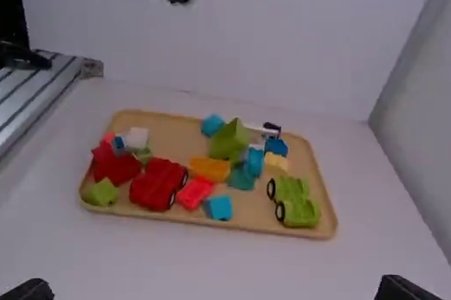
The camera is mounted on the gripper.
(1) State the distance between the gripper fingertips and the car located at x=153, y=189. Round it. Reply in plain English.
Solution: From the fingertips, the distance to the car located at x=153, y=189 comes to 39 cm.
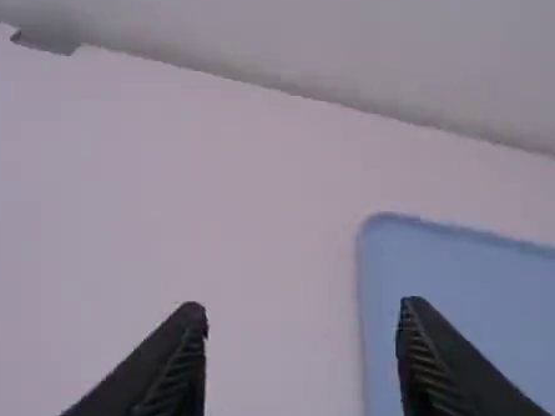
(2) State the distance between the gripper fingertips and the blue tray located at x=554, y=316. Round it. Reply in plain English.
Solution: From the fingertips, the distance to the blue tray located at x=554, y=316 comes to 39 cm.
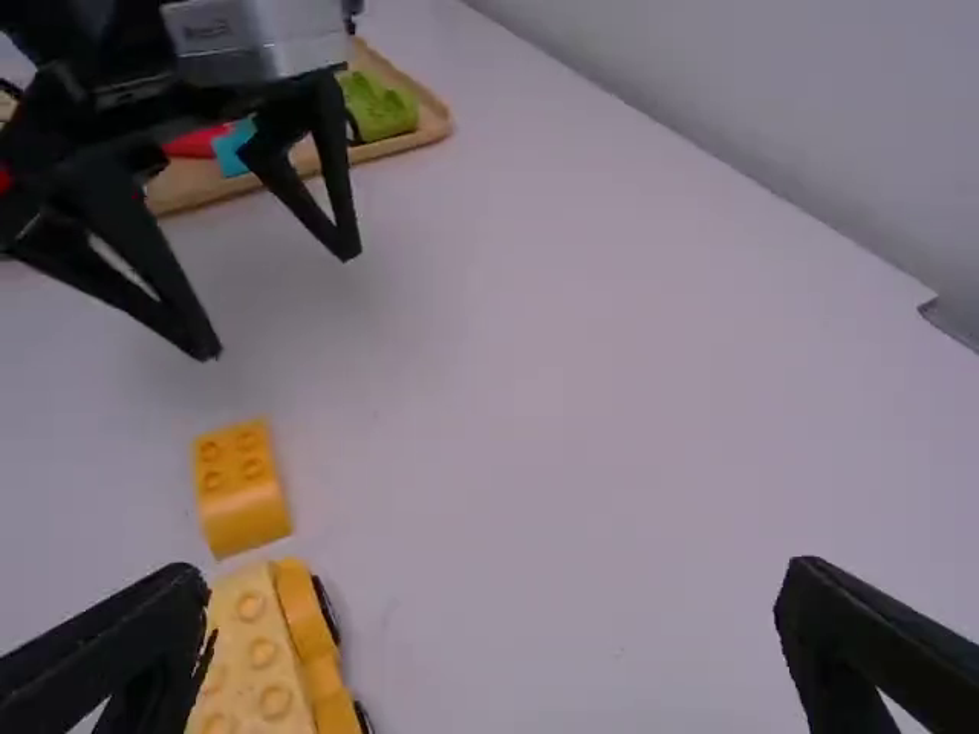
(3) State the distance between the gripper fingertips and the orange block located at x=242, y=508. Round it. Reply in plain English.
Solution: From the fingertips, the distance to the orange block located at x=242, y=508 comes to 18 cm.
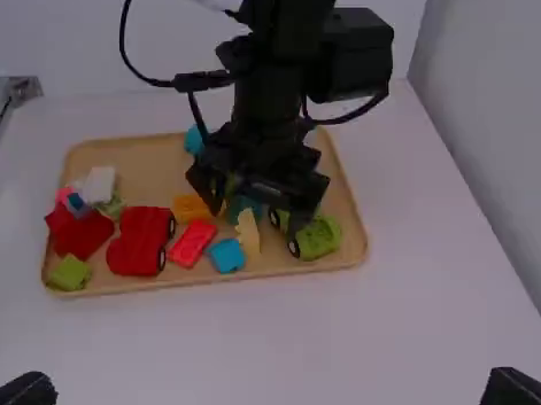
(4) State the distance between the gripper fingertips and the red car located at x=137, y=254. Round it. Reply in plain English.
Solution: From the fingertips, the distance to the red car located at x=137, y=254 comes to 43 cm.
